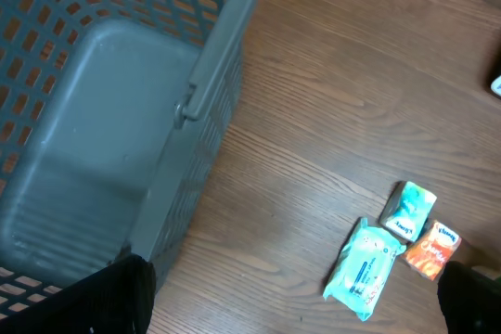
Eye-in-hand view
Compared with the jaws, is the grey plastic basket @ (119,69) on the left or the right?

left

As seen by the hand camera, should the hand move up or down to line up on the grey plastic basket @ (119,69)?

up

how far ahead of the gripper tips is the grey plastic basket @ (119,69) along its axis
Measure in mm. Just the number.

371

